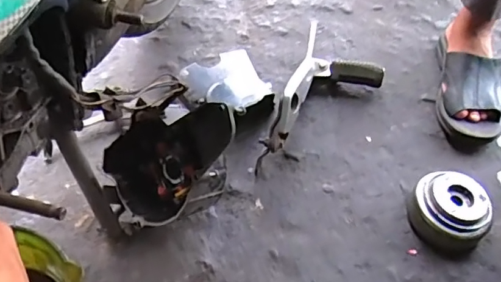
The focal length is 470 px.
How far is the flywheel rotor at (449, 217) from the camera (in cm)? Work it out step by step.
Edges: (406, 212), (493, 213)
Real span ≈ 12.0 cm
Span in pixels = √((493 − 406)² + (213 − 212)²) = 87 px
Depth = focal length × real span / span in pixels = 470 × 12.0 / 87 = 64.8 cm
